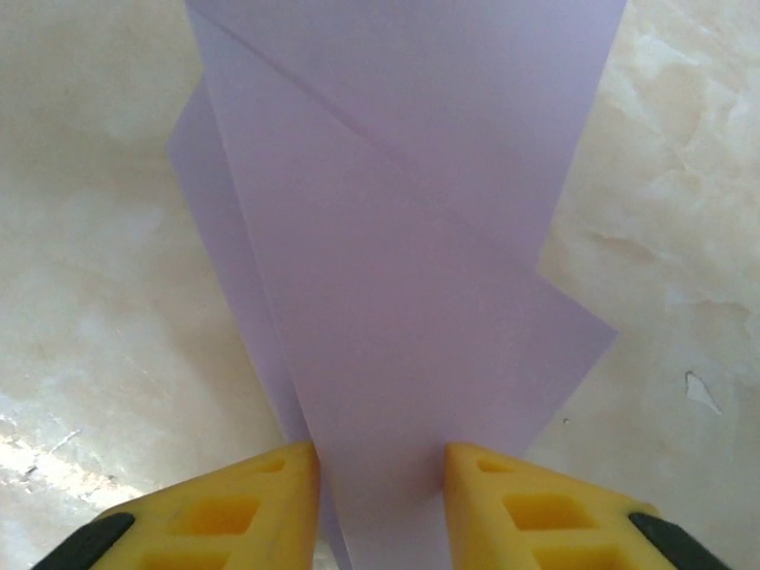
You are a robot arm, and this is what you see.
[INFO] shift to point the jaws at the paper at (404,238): 0.6 centimetres to the right; 3.1 centimetres up
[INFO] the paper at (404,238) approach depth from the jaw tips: 4.7 centimetres
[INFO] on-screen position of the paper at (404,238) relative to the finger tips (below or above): above
